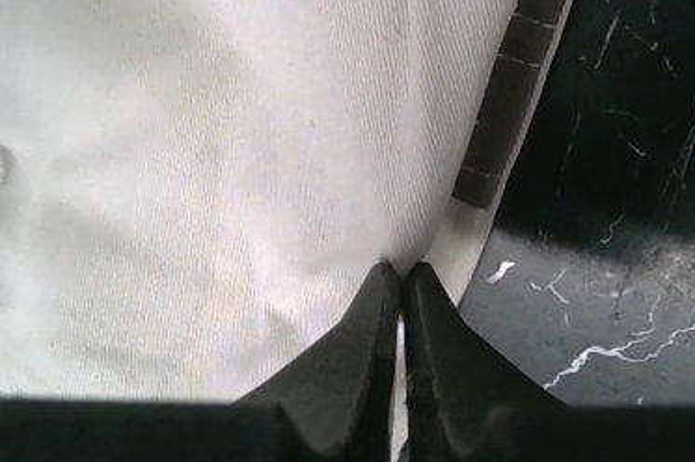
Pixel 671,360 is 0.000 m above the table.
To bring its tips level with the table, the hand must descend 0.027 m.
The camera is 0.151 m above the table.
